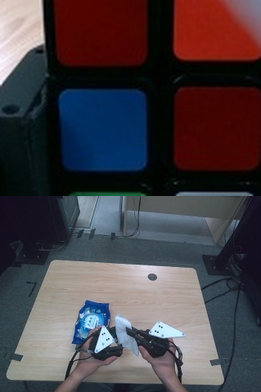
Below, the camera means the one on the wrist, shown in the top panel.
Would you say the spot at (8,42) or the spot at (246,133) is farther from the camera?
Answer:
The spot at (8,42), it's more distant.
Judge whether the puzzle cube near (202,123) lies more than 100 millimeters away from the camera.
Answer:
no
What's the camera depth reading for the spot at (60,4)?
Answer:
Close to 74 millimeters.
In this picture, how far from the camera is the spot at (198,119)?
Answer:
The depth is 77 millimeters.
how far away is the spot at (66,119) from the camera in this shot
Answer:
79 millimeters or so.
